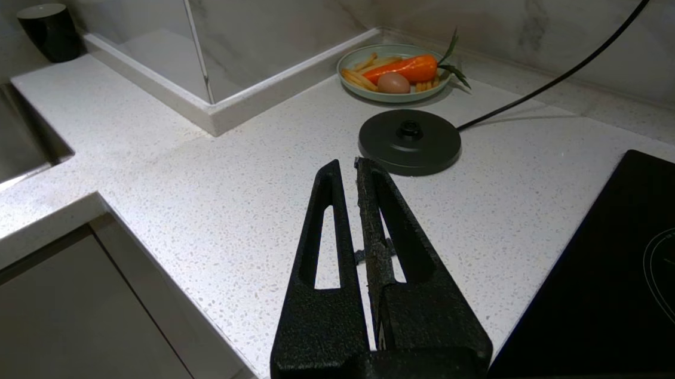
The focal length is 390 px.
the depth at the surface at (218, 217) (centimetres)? 45.3
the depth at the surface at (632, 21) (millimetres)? 505
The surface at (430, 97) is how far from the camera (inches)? 25.0
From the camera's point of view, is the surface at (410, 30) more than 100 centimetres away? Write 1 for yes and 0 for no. 0
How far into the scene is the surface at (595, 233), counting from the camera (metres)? 0.421
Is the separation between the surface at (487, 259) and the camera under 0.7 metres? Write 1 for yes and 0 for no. 1
